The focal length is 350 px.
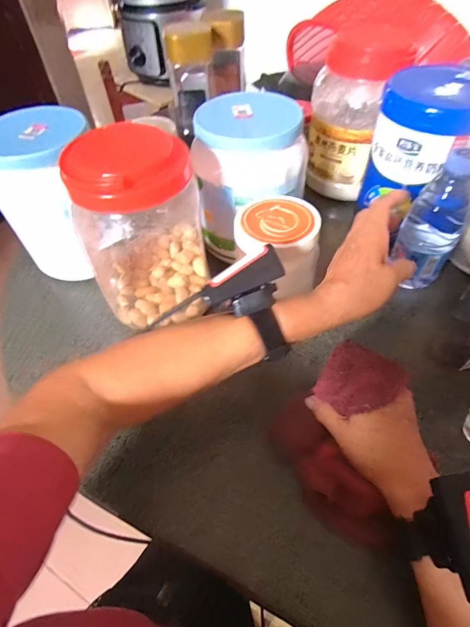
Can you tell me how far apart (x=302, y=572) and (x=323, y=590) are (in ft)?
0.066

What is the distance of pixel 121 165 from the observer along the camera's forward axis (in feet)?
1.048

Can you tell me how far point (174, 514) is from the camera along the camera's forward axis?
30.7 cm

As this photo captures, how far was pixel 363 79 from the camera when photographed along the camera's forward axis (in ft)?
1.605

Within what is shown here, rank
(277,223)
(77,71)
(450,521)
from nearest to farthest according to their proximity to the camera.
1. (450,521)
2. (277,223)
3. (77,71)

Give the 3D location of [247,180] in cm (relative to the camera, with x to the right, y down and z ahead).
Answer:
(1.5, -14.7, 41.2)

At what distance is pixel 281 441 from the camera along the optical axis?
1.095 feet

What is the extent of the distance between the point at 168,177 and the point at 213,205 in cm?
12.7

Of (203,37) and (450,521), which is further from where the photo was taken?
(203,37)

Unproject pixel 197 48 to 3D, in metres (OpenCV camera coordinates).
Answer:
(-0.051, -0.359, 0.519)

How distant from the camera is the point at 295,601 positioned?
0.868 ft

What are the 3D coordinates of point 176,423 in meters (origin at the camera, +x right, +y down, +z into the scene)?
(-0.061, 0.115, 0.357)

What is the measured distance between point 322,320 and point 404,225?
0.210 meters

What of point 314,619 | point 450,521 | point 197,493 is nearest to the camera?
point 450,521

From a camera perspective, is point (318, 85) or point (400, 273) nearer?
point (400, 273)

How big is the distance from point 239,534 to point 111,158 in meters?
0.345

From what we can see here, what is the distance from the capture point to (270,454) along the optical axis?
32.8 cm

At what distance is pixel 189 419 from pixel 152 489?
0.245ft

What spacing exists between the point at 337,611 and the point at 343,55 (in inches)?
24.19

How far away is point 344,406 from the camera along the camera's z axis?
30.4 cm

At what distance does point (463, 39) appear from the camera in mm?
712

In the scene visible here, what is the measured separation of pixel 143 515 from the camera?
307 mm
